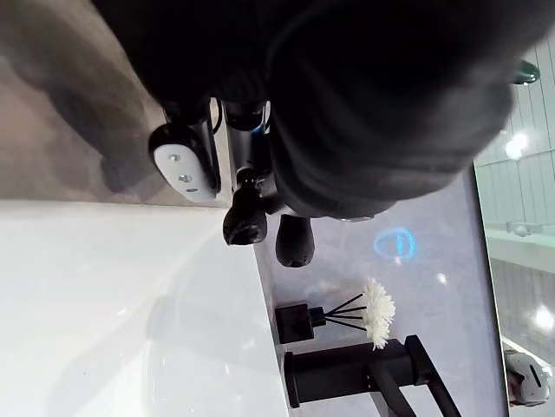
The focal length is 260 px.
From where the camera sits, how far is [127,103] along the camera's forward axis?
121 millimetres

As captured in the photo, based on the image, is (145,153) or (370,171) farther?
(145,153)

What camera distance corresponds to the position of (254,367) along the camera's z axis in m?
0.246

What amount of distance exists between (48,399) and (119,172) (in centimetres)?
10.7

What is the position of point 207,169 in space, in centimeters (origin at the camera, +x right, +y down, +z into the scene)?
(-3.1, -2.0, 10.7)

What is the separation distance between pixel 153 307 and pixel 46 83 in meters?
0.156

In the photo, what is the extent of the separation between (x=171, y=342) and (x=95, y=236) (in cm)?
14.1

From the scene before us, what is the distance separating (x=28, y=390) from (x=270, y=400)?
0.650 feet

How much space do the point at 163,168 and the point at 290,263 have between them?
61mm

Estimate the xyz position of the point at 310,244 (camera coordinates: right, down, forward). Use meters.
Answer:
(0.011, 0.011, 0.109)

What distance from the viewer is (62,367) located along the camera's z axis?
0.406 ft

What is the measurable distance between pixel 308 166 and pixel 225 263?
7.49 inches

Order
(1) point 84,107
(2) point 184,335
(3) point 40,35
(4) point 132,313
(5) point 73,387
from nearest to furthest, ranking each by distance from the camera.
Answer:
(3) point 40,35 → (1) point 84,107 → (5) point 73,387 → (4) point 132,313 → (2) point 184,335

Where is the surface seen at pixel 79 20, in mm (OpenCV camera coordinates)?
(-72, -70, 93)

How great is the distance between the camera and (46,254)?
0.352 feet

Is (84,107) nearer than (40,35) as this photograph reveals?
No

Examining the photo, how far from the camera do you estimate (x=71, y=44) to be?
0.300ft

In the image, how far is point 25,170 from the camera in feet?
0.303

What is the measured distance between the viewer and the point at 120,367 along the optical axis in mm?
170

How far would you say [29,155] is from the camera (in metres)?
0.092

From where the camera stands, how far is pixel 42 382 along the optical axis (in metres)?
0.114

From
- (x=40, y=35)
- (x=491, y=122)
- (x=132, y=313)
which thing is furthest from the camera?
(x=132, y=313)

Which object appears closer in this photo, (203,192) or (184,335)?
(203,192)
